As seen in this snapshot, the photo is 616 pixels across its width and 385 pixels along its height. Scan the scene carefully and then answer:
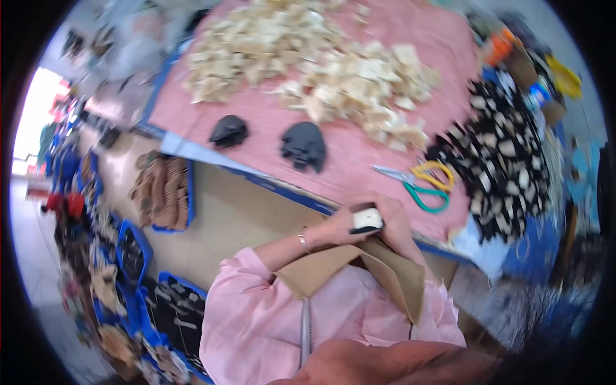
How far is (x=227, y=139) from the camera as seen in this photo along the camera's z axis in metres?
0.418

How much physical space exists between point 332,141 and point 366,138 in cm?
7.5

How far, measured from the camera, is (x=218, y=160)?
1.486 ft

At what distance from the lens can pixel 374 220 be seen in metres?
0.287

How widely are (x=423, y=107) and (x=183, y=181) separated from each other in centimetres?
120.7

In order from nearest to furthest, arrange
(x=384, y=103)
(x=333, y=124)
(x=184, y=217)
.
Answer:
(x=384, y=103), (x=333, y=124), (x=184, y=217)

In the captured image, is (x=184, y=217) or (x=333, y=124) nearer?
(x=333, y=124)

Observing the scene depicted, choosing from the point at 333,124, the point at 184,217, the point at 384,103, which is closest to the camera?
the point at 384,103

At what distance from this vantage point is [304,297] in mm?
214

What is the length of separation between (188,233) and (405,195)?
1314mm

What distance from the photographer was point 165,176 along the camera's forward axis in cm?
89.2

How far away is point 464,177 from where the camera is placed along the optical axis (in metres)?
0.354

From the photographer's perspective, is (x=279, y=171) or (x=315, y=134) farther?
(x=279, y=171)

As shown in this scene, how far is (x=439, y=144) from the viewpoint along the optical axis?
0.369m

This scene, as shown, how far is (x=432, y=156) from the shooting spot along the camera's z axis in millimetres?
375

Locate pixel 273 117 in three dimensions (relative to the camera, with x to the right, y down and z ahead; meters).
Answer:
(-0.093, -0.182, 0.446)

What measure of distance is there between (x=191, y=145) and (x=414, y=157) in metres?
0.562

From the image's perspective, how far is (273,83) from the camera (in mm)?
444

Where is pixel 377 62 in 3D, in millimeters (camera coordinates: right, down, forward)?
(134, -267, 323)

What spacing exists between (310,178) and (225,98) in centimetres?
32.5

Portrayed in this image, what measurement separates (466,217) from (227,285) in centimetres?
50.5

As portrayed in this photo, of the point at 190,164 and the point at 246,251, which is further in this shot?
the point at 190,164

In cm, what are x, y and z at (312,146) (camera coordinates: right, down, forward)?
(0.2, -9.0, 37.9)
